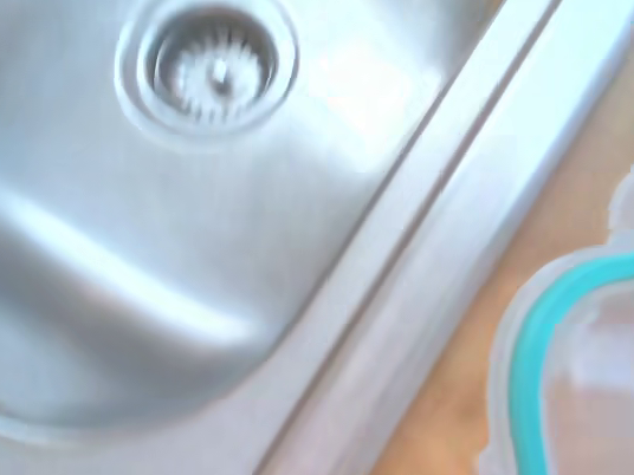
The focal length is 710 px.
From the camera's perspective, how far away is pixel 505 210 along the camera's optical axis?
218 millimetres

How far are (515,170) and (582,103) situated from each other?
1.25 inches

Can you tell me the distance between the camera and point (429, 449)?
21.3 centimetres

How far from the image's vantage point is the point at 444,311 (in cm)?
21.2

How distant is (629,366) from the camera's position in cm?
21.2

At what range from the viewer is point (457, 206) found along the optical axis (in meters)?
0.221

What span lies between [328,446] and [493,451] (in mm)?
50

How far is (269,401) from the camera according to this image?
21.6 cm

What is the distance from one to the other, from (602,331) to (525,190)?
0.049 meters

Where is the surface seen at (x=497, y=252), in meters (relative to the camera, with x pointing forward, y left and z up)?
(0.218, -0.056, -0.005)

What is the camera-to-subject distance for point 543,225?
22.3 centimetres

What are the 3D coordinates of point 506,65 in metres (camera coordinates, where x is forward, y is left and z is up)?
(0.230, -0.062, 0.056)

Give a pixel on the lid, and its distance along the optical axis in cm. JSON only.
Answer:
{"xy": [613, 372], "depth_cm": 21.2}

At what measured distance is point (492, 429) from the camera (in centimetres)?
21.3

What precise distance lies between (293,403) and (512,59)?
0.130m
